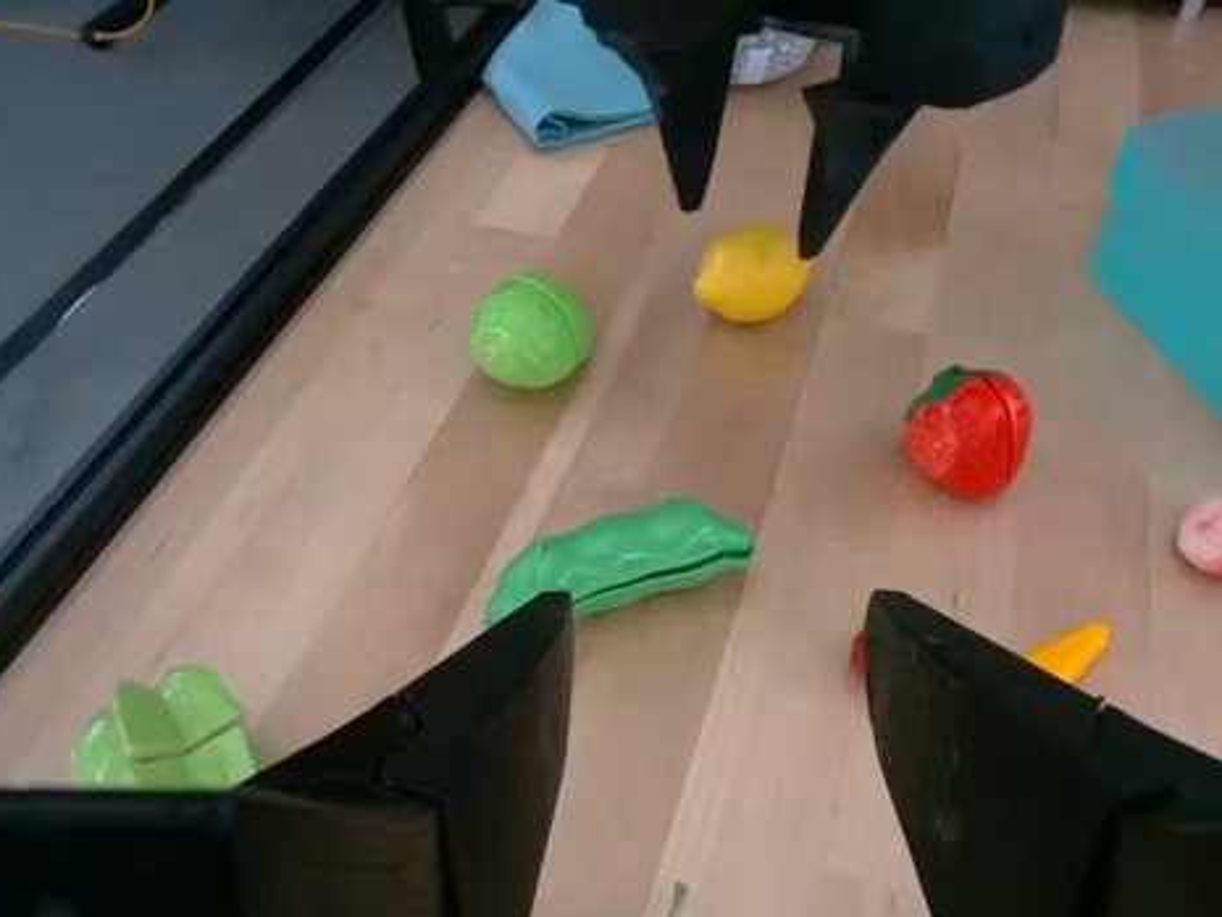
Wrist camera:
- Please determine how far apart the yellow lemon at (752, 274) and the green pea pod at (642, 553) are. Give it in millimetres.
- 143 mm.
